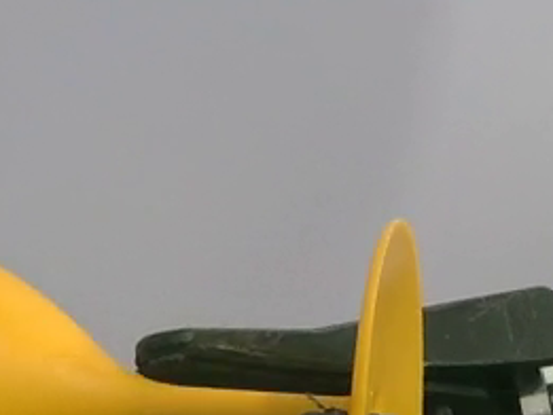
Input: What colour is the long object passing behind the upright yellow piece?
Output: Dark green
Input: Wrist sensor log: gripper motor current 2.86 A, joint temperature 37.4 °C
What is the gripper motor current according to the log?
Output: 2.86 A
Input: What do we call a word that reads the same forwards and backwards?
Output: A word that reads the same in both directions is called a palindrome.
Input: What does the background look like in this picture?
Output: A plain grey surface
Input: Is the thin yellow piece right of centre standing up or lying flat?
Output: It is standing upright.
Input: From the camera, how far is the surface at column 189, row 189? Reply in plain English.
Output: I'd say 94.7 cm.
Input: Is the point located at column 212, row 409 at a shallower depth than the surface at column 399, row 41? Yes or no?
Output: yes
